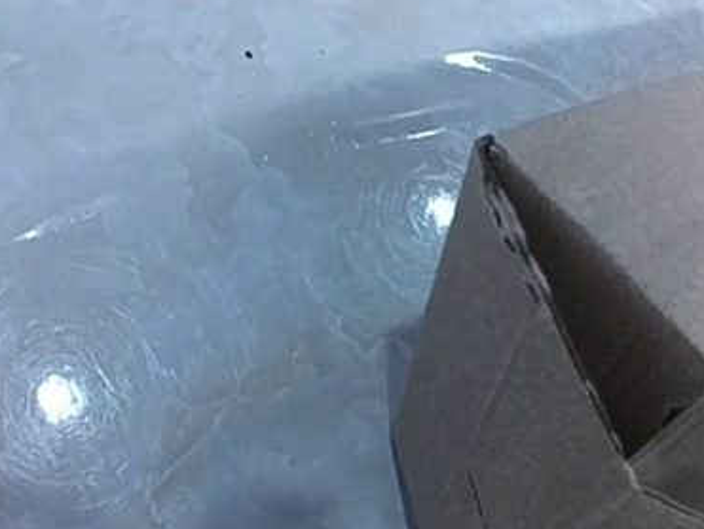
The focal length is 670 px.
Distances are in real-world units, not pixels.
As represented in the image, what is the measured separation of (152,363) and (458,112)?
0.118 meters

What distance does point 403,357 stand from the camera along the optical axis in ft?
0.573

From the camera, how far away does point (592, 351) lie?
0.092m

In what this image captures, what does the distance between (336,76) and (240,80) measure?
0.029 meters

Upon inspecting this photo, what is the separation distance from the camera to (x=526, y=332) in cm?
9.1

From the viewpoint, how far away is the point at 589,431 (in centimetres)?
7.8

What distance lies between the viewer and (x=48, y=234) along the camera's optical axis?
157 millimetres

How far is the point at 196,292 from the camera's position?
16.4 cm

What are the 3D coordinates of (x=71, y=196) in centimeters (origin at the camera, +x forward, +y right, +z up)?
(16.2, -7.2, 1.8)

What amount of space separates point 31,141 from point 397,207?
10.3cm

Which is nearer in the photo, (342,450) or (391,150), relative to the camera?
(342,450)

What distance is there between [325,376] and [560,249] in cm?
8.8

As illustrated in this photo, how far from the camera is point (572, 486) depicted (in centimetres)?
8.2

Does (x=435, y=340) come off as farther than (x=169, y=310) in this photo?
No

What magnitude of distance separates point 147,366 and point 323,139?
7.9 centimetres

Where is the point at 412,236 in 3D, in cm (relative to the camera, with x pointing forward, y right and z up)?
(18.7, 1.7, 0.8)

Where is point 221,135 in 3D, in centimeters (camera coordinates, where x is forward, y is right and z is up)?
(17.9, -3.6, 3.5)

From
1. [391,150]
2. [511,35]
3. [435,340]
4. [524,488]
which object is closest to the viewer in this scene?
[524,488]

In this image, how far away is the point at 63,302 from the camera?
0.504 feet

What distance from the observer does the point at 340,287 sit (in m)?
0.176

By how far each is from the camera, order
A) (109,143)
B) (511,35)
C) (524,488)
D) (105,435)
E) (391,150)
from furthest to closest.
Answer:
(511,35)
(391,150)
(109,143)
(105,435)
(524,488)

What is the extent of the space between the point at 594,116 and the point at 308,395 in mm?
97
